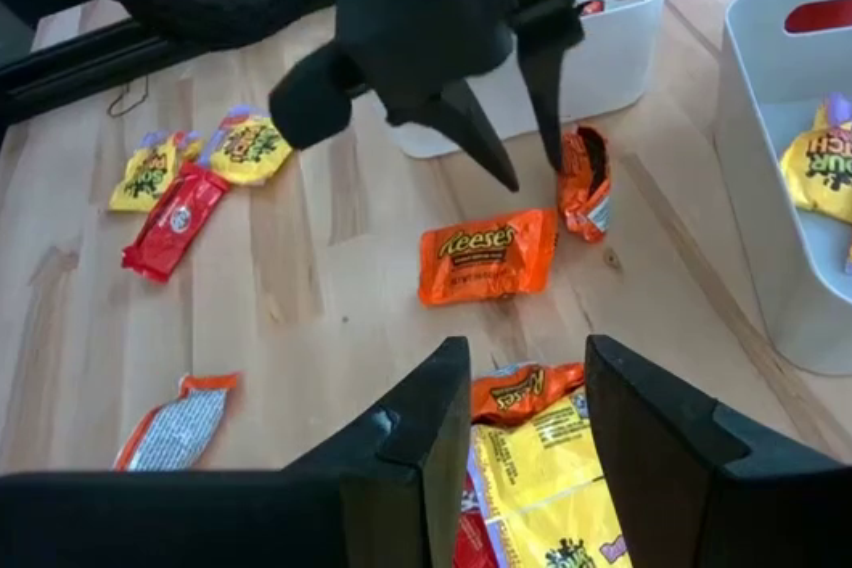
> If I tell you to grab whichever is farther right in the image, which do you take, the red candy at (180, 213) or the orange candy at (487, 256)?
the orange candy
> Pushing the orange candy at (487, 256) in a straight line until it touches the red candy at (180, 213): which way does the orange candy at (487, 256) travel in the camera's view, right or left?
left
